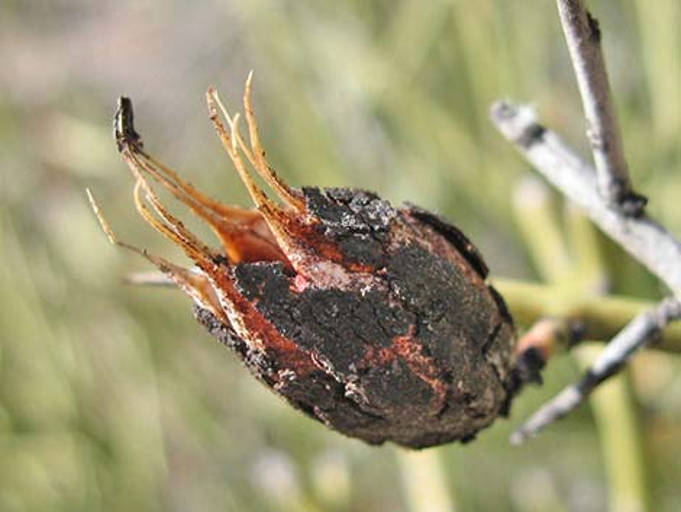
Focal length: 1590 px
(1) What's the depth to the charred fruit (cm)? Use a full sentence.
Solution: In this image, the depth of the charred fruit is roughly 6.2 centimeters.
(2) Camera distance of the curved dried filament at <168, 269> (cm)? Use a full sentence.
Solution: Relative to the camera, the curved dried filament at <168, 269> sits at a depth of 6.3 centimeters.
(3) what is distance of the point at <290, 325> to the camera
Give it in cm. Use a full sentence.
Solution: The distance from the camera to the point at <290, 325> comes out to 6.2 centimeters.
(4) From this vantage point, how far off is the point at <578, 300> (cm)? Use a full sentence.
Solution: The point at <578, 300> appears at a camera distance of 8.1 centimeters.
